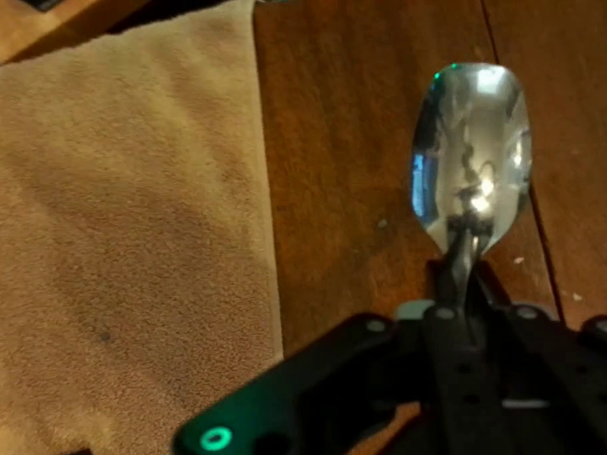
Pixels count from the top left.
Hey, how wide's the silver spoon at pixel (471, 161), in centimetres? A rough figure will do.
The breadth of the silver spoon at pixel (471, 161) is about 4 centimetres.
